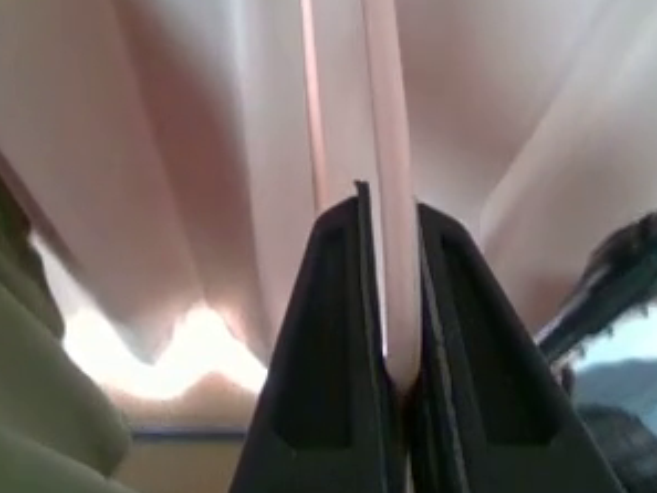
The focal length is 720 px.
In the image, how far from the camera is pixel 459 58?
0.563 meters

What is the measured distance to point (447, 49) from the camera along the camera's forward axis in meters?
0.555

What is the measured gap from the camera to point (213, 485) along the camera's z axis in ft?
3.186

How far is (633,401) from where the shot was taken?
91.8 centimetres

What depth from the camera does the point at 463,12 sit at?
20.42 inches

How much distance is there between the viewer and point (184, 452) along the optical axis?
3.224ft
